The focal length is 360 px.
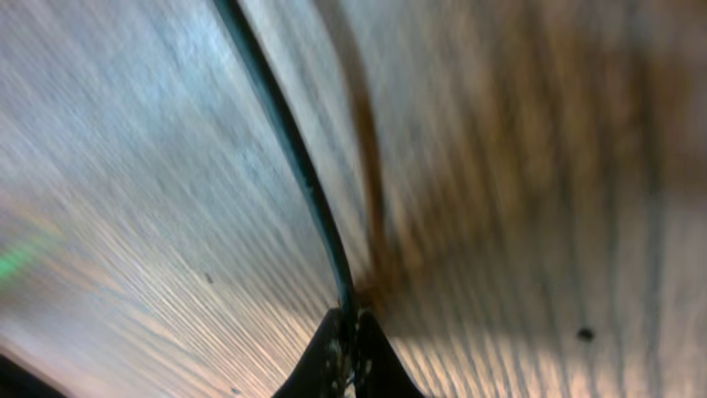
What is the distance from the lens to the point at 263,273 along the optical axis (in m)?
0.097

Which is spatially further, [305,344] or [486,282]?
[305,344]

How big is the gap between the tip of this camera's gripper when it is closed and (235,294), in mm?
37

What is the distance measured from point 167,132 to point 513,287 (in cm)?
8.0

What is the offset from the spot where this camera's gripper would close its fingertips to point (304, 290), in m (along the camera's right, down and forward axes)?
(-0.012, -0.010, 0.001)

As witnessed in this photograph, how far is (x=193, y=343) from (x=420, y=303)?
0.322 ft

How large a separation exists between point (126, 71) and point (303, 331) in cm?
8.1

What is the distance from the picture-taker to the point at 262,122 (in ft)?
0.221

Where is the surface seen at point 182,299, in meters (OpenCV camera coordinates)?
(-0.057, 0.033, 0.118)

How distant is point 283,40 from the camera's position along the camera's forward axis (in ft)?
0.186

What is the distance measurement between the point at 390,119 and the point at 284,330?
0.260ft

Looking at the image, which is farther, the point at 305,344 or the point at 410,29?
the point at 305,344

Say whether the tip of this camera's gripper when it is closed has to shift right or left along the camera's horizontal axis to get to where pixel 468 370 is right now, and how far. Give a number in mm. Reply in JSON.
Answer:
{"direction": "right", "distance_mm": 32}

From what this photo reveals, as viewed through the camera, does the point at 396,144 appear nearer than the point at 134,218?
Yes

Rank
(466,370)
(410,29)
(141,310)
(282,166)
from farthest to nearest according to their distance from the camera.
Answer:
(141,310) > (466,370) > (282,166) > (410,29)

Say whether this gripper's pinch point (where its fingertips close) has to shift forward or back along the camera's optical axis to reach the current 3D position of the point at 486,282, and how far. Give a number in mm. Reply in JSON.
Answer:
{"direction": "back", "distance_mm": 19}

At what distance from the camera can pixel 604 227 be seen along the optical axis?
6.1 cm

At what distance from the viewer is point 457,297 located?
3.19 inches

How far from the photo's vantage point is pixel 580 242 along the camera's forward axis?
0.209ft

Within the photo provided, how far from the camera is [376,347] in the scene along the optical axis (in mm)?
70

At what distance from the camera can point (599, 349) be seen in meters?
0.079

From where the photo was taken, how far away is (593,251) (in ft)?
0.211

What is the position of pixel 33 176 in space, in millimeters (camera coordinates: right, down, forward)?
(-90, -7, 99)

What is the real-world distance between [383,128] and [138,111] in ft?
0.170

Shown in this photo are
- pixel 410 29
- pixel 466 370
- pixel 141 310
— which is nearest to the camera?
pixel 410 29

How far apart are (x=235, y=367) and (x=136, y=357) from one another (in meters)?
0.062

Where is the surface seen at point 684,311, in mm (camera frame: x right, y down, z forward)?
(62, 21, 67)
